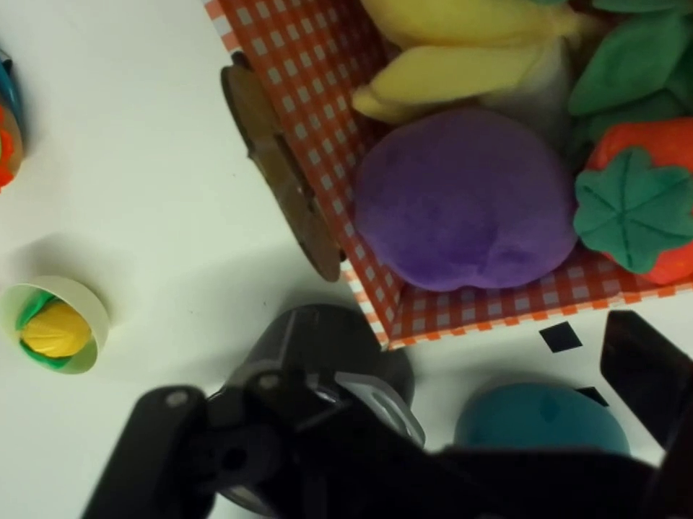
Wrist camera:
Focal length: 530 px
Range to the surface at (x=651, y=281)? No need to be exact. -> 0.18 m
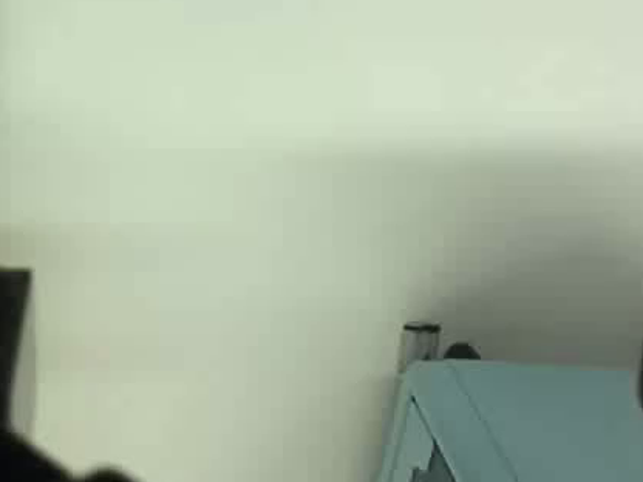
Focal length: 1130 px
Range to the surface at (x=628, y=235)? No need to be exact. -> 0.55 m
